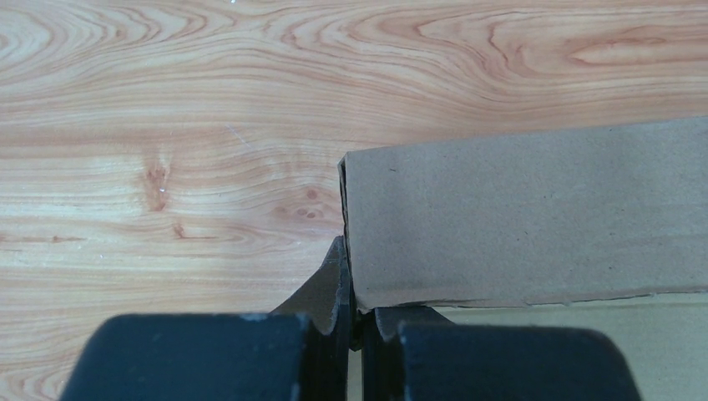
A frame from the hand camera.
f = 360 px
- Could you estimate how far the spot at (282, 251) is from the camera, in mm?
= 195
- Say the depth of the spot at (203, 237). (Unit: mm)
= 200
- Checking: how far is the spot at (603, 170) from the spot at (225, 306), in mm?
= 182
